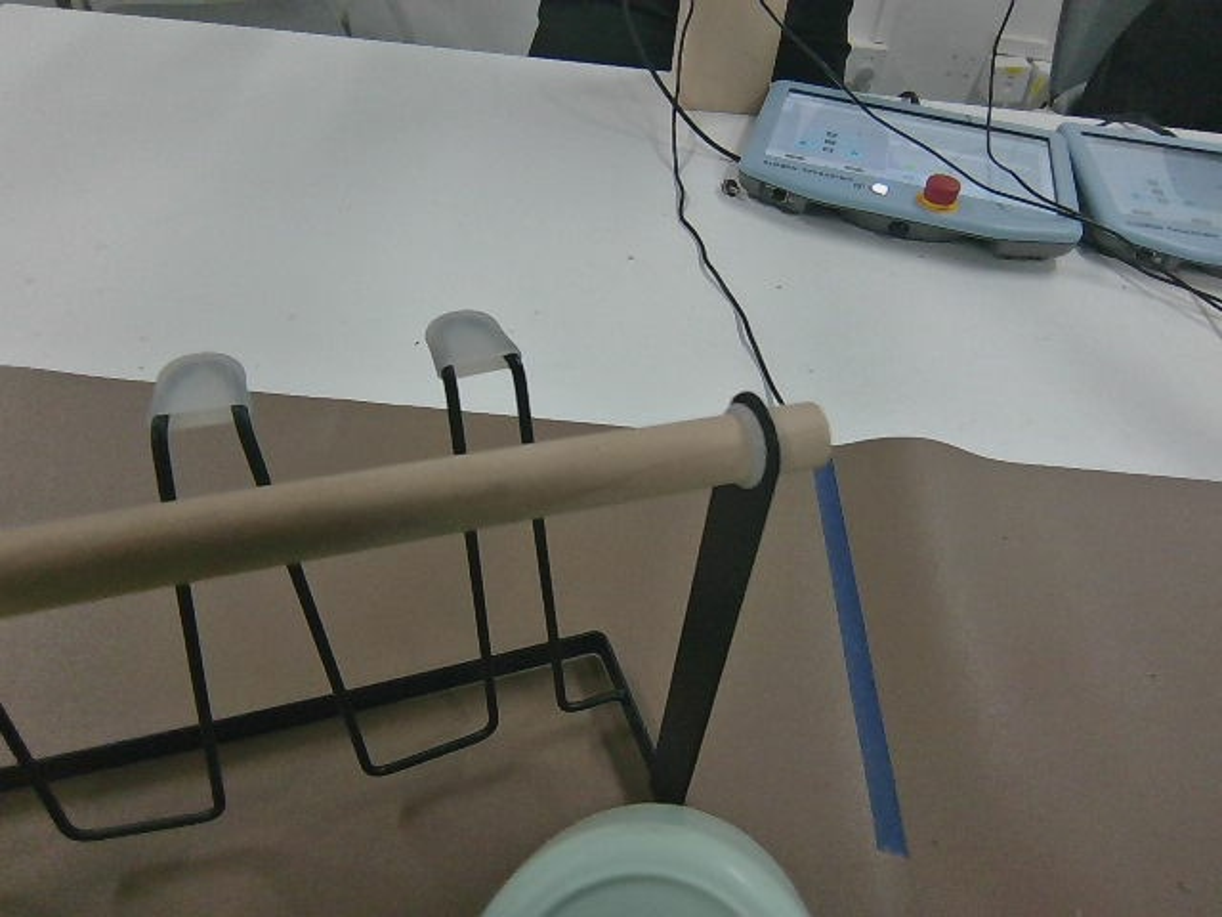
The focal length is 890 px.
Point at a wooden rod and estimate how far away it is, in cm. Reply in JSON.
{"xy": [121, 553], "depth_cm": 14.2}
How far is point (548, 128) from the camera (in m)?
0.88
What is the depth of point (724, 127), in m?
0.92
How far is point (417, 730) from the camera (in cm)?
31.0
